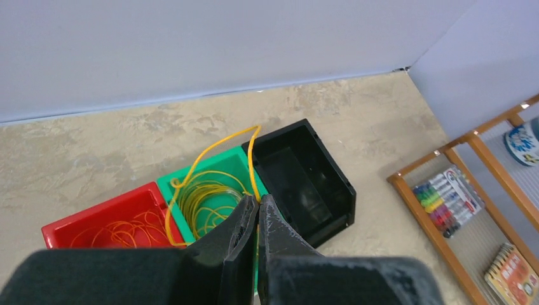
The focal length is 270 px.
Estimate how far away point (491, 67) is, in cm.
56.7
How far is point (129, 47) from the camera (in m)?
0.364
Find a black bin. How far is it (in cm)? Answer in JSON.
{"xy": [307, 184], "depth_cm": 47.6}
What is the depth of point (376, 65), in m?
0.646
